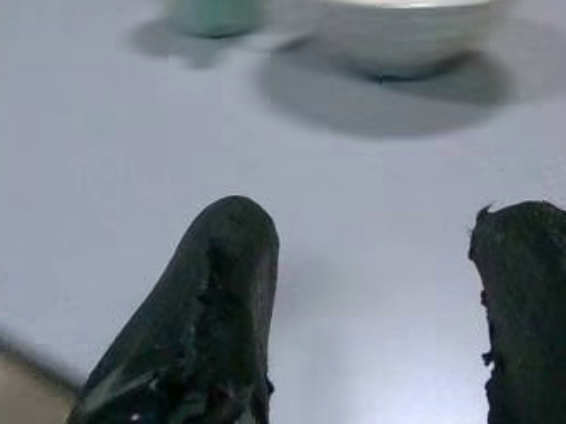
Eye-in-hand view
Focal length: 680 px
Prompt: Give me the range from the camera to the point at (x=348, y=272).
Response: 27.7cm.

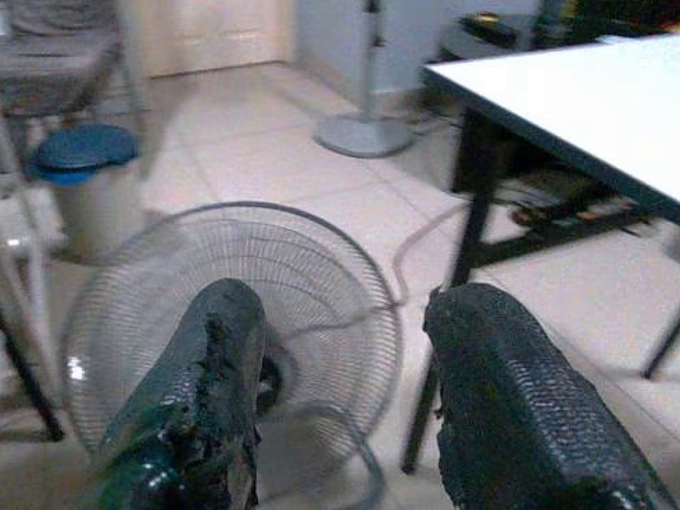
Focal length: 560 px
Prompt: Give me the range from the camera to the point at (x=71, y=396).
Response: 65.5cm.

